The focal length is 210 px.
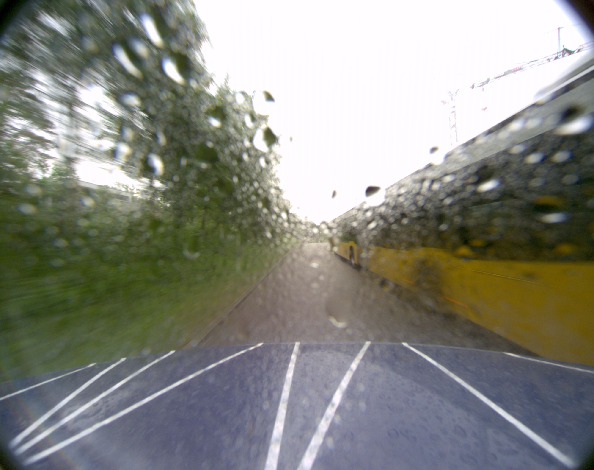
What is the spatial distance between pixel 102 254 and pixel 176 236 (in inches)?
97.7

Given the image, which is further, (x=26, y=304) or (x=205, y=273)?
(x=205, y=273)

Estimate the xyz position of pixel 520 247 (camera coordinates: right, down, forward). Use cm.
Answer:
(274, 13, 258)

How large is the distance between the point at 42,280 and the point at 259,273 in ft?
18.9

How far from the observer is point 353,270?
9780 millimetres

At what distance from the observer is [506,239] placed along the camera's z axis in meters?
2.65

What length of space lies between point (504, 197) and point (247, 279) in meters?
7.30

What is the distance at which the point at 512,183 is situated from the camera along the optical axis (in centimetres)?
398

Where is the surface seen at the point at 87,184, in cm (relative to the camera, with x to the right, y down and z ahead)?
(-4211, -1060, 4167)

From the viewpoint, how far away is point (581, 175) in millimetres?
3086

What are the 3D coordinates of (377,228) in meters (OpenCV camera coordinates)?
(2.36, -0.25, 6.20)

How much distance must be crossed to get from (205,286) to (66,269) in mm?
3115

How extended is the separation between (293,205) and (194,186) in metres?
27.1

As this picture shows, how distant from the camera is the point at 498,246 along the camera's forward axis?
2603 millimetres

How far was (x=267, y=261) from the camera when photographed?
40.3ft

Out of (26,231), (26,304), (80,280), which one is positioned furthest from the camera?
(26,231)

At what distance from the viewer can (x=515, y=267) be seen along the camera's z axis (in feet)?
8.30

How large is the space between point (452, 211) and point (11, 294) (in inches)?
399

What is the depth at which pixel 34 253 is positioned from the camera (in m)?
5.07

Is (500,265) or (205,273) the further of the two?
(205,273)

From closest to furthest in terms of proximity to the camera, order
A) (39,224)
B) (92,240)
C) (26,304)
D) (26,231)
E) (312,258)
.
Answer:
1. (26,304)
2. (26,231)
3. (39,224)
4. (92,240)
5. (312,258)

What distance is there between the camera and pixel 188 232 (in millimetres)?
13331

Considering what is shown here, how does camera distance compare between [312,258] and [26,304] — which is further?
[312,258]
